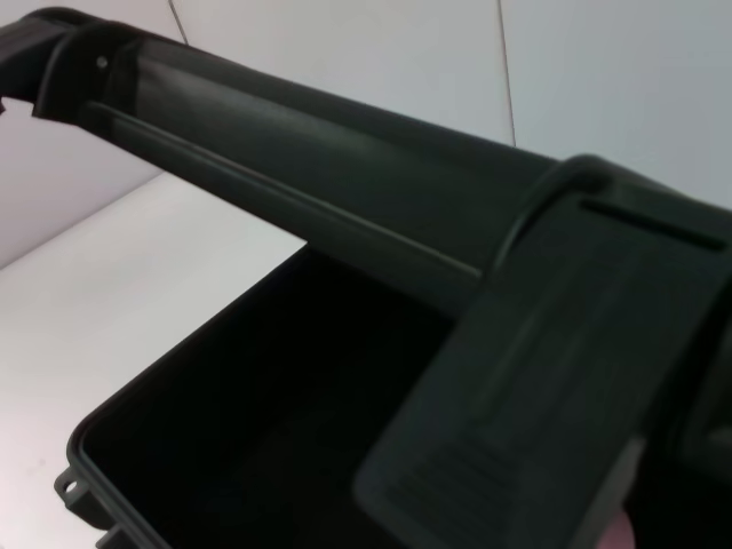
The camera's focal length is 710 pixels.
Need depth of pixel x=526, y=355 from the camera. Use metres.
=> approx. 0.081 m
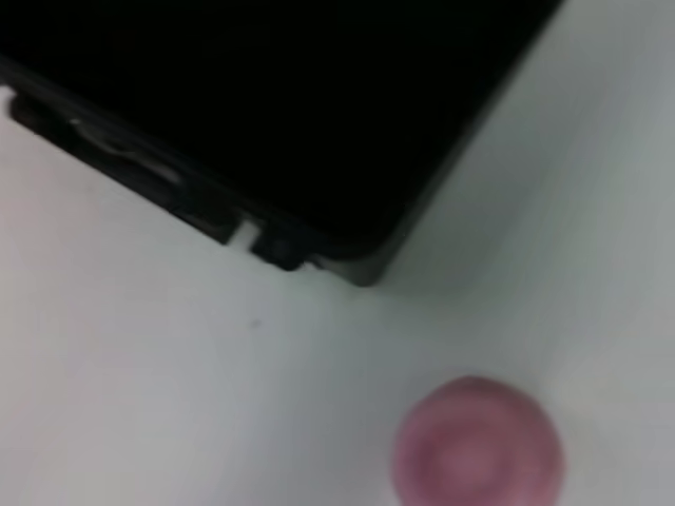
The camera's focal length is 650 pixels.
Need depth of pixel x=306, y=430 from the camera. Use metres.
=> approx. 0.302 m
